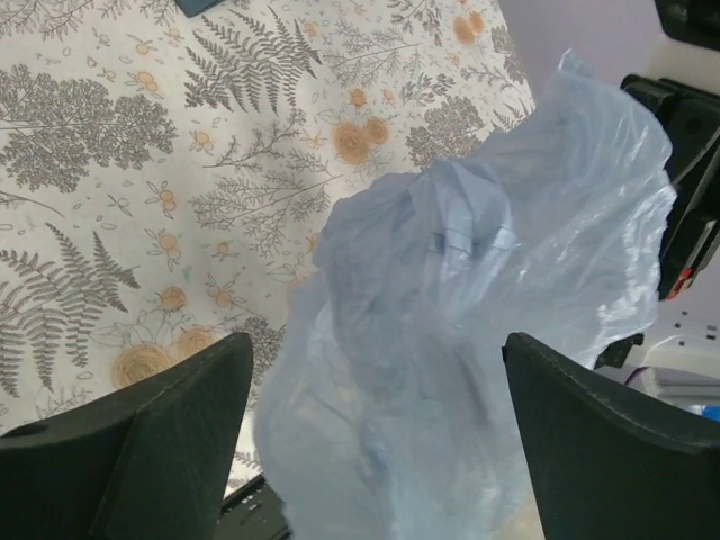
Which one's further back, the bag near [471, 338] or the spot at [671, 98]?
That would be the spot at [671, 98].
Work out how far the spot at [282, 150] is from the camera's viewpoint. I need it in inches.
Roughly 17.8 inches.
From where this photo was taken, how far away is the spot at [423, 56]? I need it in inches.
It's about 23.1 inches away.
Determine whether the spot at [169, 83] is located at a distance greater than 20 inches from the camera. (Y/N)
N
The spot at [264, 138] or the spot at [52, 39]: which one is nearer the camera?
The spot at [52, 39], it seems.
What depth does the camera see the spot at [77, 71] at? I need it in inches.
14.3 inches or so.
